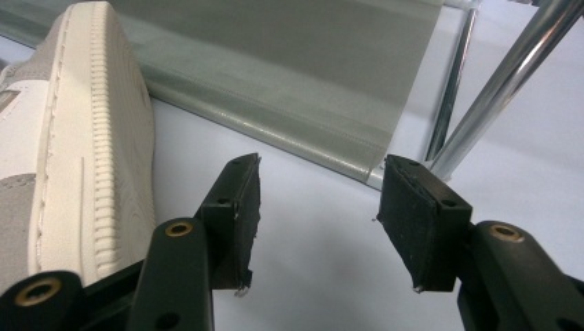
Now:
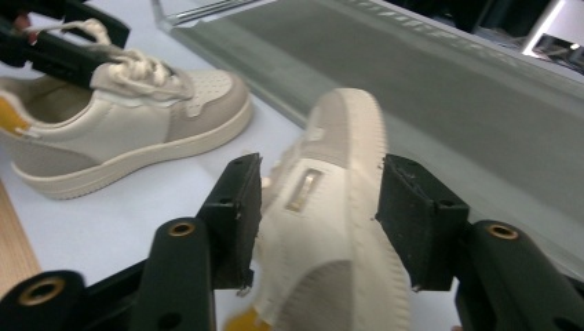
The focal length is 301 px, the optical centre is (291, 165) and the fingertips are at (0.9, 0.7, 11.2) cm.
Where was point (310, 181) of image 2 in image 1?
[3, 103]
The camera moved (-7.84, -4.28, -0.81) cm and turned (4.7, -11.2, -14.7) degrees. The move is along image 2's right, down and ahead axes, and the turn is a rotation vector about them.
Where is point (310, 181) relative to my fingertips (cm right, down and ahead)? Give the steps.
Same point in image 1: (3, 103)
Lens distortion: small
With the camera's turn undone = (3, 103) rotated by (-4.7, 11.2, 14.7) degrees = (120, 82)
Shift in x = 120 - 310 = -190 px
Pixels from centre = 120 - 291 = -171 px
Depth = (focal length * move right - pixels from centre * move ahead) / shift = (301 * (-7.84) - (-171) * (-0.81)) / (-190) = (-2359.84 - 138.51) / (-190) = -2498.35 / (-190) = 13.1 cm
Right of the camera = (x - centre x) * depth / focal length = (310 - 291) * 13.1 / 301 = 0.8 cm
Down from the camera = (y - centre y) * depth / focal length = (181 - 165) * 13.1 / 301 = 0.7 cm
Offset = (right, down, depth) - fingertips = (0.8, 0.7, 13.1) - (0.9, 0.7, 11.2) = (-0.1, 0.0, 1.9) cm
If I closed now, would that point be between the fingertips? no
